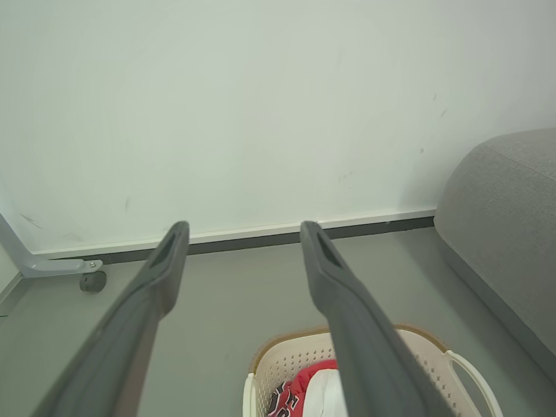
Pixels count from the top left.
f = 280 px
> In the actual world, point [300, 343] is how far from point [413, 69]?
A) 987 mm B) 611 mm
B
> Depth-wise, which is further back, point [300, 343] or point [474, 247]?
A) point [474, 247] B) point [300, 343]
A
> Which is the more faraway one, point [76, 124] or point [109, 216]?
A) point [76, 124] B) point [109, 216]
B
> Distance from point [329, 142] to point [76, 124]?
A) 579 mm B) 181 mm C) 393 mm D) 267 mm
A
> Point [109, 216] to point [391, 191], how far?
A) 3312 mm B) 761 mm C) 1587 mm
B
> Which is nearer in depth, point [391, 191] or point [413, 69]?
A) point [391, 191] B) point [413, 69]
B
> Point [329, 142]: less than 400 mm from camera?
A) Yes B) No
B
